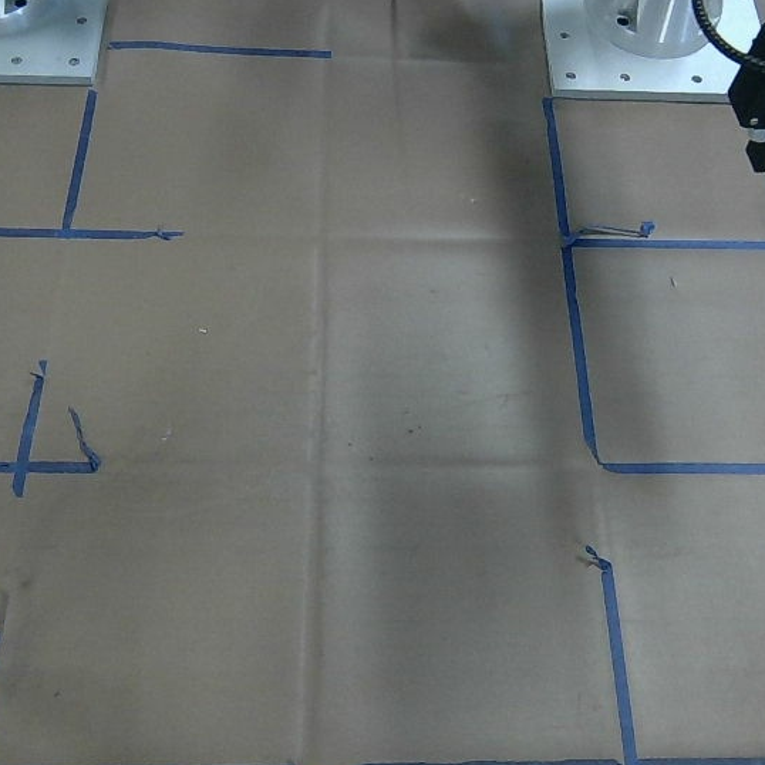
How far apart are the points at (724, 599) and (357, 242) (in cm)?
46.0
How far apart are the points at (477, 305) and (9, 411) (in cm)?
43.2
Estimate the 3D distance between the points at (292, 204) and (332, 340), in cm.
16.2
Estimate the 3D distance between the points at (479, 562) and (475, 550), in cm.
1.0
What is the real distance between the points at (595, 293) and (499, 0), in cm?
39.3
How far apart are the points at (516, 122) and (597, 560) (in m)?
0.472
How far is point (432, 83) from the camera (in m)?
1.084
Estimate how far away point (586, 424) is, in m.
0.889
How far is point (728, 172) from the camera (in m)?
1.039
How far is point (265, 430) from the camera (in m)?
0.868
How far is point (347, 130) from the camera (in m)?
1.038
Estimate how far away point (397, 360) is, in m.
0.908
